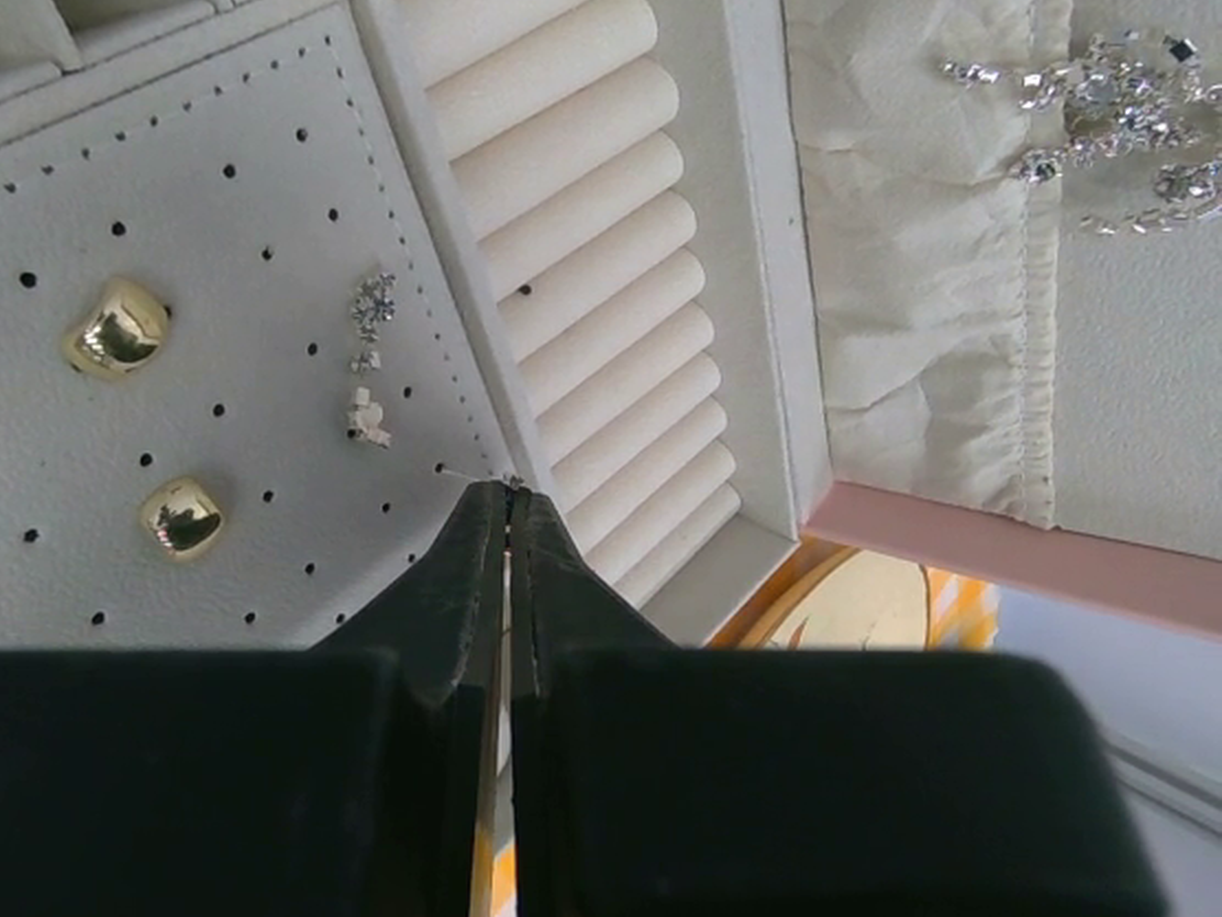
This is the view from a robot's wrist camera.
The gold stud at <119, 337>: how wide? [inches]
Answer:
0.5 in
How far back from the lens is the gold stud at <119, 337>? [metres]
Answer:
0.106 m
